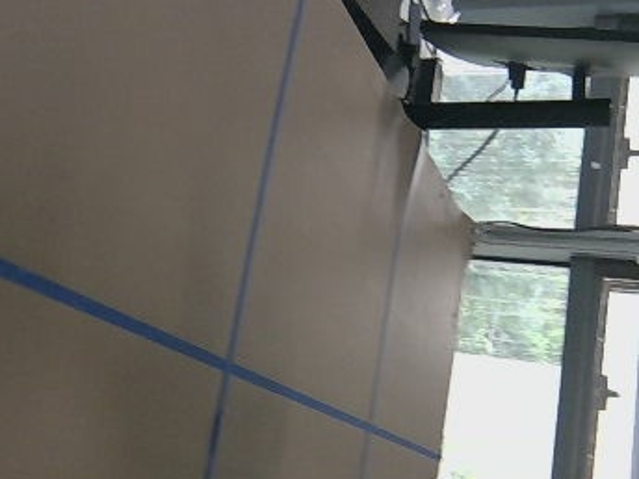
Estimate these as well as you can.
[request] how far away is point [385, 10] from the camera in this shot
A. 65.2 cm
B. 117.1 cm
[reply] B.
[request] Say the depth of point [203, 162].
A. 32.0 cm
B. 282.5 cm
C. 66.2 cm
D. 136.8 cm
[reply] C.
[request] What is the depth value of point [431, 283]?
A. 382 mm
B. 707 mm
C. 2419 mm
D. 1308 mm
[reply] D.
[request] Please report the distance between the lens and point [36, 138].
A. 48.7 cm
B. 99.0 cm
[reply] A.
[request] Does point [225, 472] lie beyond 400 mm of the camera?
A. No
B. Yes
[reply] B.
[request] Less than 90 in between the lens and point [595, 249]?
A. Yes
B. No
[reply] A.
